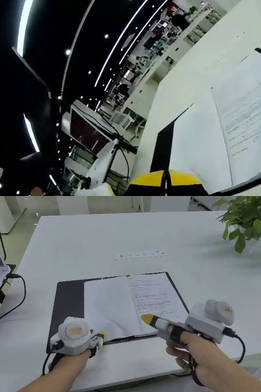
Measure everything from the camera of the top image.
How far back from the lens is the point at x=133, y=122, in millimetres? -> 3256 millimetres
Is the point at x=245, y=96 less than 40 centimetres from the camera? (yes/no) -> yes
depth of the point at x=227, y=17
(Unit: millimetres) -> 633 millimetres
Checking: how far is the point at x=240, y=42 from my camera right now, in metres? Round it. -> 0.34 metres
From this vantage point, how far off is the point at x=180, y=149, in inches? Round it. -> 13 inches
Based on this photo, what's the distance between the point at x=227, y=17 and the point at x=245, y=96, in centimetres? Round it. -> 82 centimetres
